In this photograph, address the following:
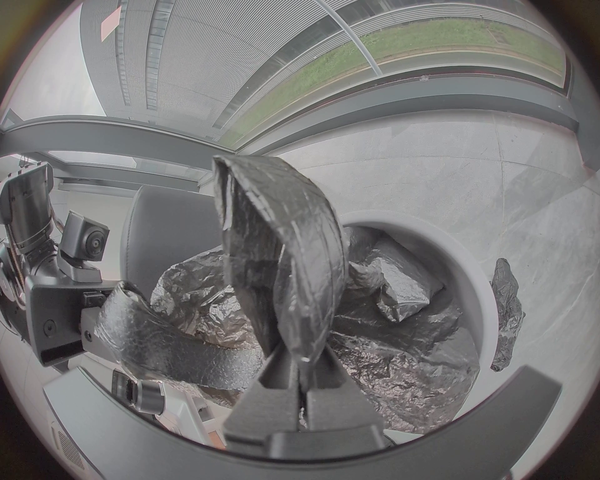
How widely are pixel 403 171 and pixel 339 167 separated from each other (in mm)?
176

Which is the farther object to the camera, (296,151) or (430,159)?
(296,151)

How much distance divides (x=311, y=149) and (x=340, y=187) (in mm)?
190

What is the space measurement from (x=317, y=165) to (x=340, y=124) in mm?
141

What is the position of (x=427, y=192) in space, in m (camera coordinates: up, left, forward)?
(0.099, -0.258, 0.264)

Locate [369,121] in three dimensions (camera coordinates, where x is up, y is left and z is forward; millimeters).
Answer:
(318, -184, 345)

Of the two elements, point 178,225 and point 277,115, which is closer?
point 178,225

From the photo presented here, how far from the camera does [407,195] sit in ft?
0.97

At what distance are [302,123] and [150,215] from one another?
0.50 metres

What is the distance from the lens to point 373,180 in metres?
0.35

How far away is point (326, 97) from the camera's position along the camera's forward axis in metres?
0.38

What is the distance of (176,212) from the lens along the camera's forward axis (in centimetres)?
25.0

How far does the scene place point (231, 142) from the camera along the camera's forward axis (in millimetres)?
734

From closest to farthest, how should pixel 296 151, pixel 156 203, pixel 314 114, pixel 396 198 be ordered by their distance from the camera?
pixel 156 203 < pixel 396 198 < pixel 314 114 < pixel 296 151

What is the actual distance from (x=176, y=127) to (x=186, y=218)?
722 millimetres

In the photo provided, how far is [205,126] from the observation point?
58.4 cm

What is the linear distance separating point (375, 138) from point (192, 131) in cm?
82.9

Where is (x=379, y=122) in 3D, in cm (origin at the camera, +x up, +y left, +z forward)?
(30.1, -20.2, 32.7)

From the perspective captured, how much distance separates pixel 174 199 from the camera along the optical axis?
0.841 feet

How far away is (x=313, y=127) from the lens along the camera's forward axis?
1.445ft

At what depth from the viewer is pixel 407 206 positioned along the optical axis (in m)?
0.30

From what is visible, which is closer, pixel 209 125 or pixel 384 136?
pixel 384 136

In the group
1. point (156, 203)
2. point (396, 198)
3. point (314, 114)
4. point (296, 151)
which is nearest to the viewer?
point (156, 203)
